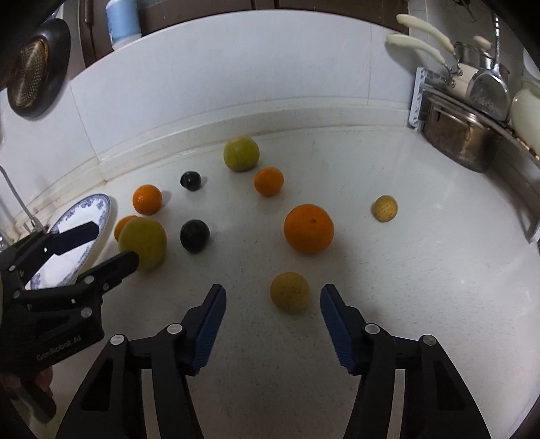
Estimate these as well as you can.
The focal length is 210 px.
[request] Of the two, point (298, 214) and the small yellow fruit at pixel (290, 292), which one is farther back? Format: JSON
[reply] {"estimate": "point (298, 214)"}
[request] Could you estimate how far point (315, 264) is from the camera in centimeters? Format: JSON
[reply] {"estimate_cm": 16.8}
[request] nearer the camera? point (394, 116) or point (390, 214)
Format: JSON
[reply] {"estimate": "point (390, 214)"}
[request] Is point (330, 257) less than 12 cm out from the lens? Format: JSON
[reply] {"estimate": false}
[request] Report the depth value at point (376, 278). Use centimeters. Format: JSON
[reply] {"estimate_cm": 15.2}
